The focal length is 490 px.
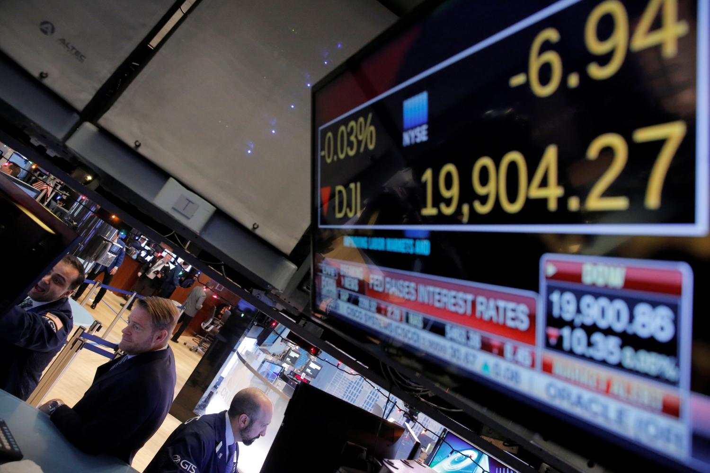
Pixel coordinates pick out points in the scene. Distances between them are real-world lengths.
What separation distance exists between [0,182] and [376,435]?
2.51 metres

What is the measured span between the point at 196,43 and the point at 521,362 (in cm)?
243

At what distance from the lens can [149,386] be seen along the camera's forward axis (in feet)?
9.78

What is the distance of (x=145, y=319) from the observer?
132 inches

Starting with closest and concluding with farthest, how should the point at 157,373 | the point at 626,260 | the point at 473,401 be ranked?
the point at 626,260 < the point at 473,401 < the point at 157,373

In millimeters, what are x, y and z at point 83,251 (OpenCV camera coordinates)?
(-5346, 294, 9680)

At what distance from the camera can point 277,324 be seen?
8.15m

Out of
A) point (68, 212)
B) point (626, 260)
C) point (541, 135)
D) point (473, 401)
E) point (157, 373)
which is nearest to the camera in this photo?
point (626, 260)

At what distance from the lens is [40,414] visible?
2781 mm

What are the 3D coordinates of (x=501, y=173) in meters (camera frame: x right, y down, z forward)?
(0.35, -0.15, 1.18)

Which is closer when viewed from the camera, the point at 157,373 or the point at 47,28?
the point at 47,28

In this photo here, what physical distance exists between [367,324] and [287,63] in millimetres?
1668

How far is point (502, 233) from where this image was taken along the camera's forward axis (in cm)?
115

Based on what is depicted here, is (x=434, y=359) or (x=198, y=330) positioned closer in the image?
(x=434, y=359)

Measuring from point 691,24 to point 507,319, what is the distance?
0.66 metres

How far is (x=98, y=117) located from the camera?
270 cm

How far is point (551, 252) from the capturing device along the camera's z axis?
104 cm

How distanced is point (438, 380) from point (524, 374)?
33cm

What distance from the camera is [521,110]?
1141mm

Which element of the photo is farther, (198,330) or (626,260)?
(198,330)

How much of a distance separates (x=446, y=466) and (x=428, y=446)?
834 millimetres

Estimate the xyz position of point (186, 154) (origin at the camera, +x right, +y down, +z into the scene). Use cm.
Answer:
(-93, -45, 270)

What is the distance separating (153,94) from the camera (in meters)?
2.68
